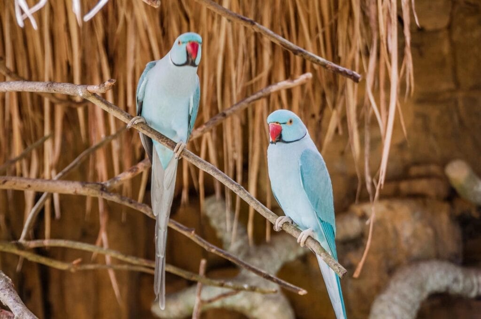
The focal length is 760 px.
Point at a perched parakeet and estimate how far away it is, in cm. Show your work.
Pixel: (174, 122)
Opposite edges: (160, 307), (182, 34)
Size in the image = sqrt((182 - 160)^2 + (307 - 34)^2) = 274 px
Actual size: about 38.0 cm
Distance from the camera = focal length * actual size / size in the image = 760 * 38.0 / 274 = 105.4 cm
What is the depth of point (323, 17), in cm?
137.2
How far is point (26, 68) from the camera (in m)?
1.400
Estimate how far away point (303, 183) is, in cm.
101.2
